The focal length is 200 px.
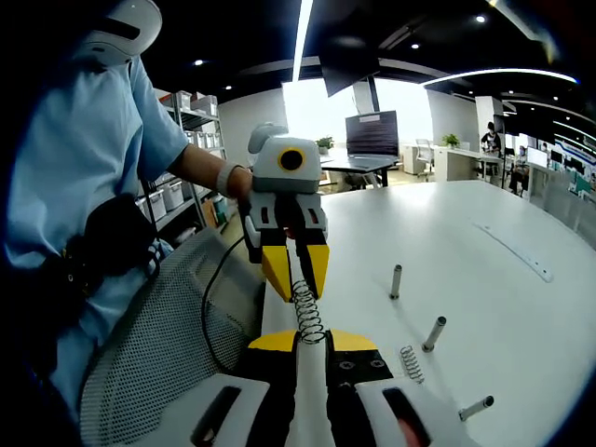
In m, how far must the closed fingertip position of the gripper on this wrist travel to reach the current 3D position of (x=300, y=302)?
0.024

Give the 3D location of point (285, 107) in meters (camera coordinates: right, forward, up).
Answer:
(-0.491, 3.806, 2.985)

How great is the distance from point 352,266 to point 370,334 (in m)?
0.157

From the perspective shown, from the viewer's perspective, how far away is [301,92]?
12.045 feet

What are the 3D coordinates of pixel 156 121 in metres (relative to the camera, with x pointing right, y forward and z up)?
(-0.260, 0.223, 0.201)

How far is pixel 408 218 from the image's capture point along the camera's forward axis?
516 millimetres

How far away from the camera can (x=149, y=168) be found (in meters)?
0.253

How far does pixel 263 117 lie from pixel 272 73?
1.166 metres

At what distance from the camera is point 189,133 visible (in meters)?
1.964

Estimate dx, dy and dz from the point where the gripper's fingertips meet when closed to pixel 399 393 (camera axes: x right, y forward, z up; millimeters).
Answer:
(27, -80, 9)

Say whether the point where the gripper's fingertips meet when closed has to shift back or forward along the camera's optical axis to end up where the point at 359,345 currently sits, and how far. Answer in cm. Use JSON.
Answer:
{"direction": "back", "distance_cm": 3.7}

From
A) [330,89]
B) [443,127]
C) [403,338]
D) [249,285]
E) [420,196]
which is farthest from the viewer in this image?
[443,127]

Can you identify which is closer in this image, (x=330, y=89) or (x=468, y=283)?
(x=468, y=283)

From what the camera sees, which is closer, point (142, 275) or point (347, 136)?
point (142, 275)

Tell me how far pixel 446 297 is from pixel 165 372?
39.9cm

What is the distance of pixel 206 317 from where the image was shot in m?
0.232

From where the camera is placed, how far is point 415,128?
3751 millimetres

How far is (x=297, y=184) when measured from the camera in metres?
0.217

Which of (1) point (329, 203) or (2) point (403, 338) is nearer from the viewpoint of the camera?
(2) point (403, 338)

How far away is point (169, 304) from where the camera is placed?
19.4 cm

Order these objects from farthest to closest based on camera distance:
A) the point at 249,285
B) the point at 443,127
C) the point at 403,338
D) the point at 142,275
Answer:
the point at 443,127 → the point at 249,285 → the point at 403,338 → the point at 142,275

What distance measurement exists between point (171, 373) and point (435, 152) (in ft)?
14.624

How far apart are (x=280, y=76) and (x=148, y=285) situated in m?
5.041

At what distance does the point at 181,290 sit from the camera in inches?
8.76

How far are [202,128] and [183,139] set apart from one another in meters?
3.736

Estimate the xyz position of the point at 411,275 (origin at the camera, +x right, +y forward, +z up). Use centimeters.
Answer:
(18.8, 31.7, -6.8)

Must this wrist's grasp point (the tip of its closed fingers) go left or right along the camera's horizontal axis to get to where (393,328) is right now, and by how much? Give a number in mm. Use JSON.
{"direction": "right", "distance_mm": 115}
